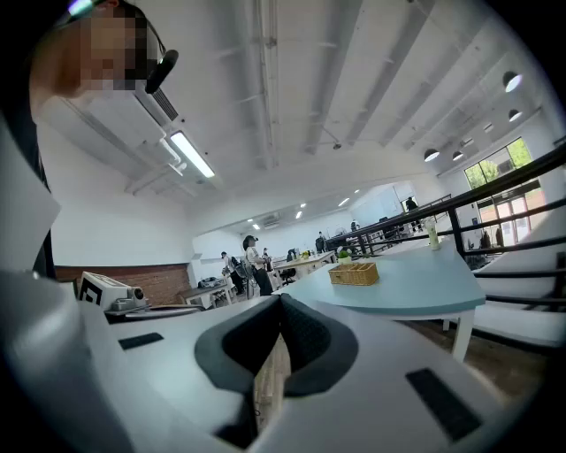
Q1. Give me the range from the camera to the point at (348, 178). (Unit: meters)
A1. About 3.608 meters.

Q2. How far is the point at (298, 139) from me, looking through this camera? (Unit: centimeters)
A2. About 299.8 centimeters.

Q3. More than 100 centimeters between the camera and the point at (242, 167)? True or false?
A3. True.

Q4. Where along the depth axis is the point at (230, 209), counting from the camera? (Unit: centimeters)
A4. About 338.3 centimeters.

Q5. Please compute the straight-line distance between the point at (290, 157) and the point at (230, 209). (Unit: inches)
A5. About 87.7 inches.

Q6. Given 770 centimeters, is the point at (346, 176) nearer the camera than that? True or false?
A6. True.

